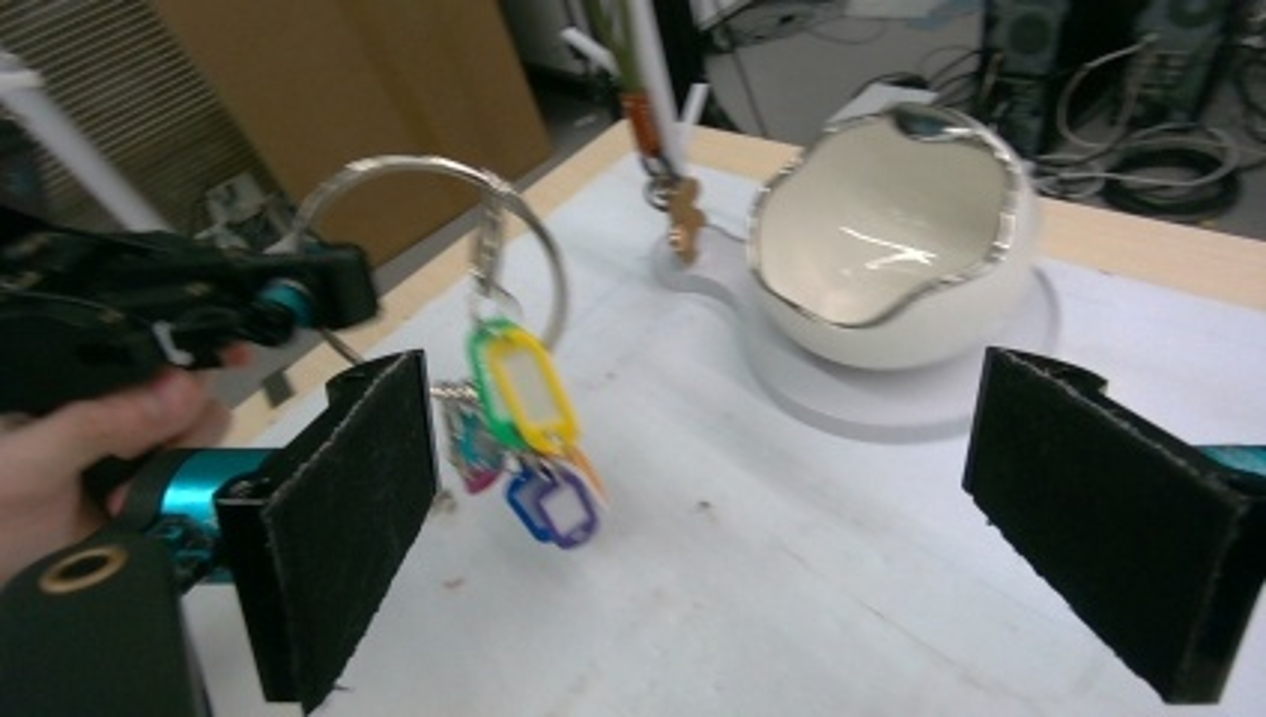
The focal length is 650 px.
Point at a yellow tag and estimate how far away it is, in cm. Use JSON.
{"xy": [524, 377], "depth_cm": 24.1}
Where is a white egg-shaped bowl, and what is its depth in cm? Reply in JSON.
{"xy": [894, 219], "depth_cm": 35.7}
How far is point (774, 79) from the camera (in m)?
2.071
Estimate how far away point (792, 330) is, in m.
0.322
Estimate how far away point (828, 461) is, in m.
0.327
